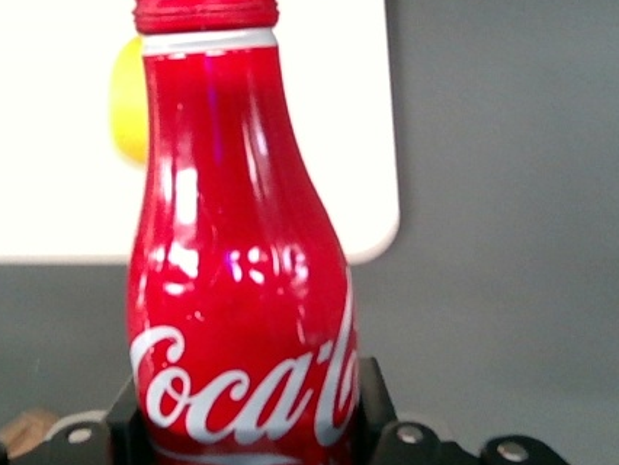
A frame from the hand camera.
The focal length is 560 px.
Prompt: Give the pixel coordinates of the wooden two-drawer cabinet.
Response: I'd need a view that shows the wooden two-drawer cabinet, and this one doesn't.

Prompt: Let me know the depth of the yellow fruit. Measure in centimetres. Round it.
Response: ~32 cm.

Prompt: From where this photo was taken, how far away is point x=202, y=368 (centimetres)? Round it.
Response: ~10 cm.

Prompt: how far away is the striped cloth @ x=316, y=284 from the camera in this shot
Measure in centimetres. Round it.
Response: I don't see a striped cloth.

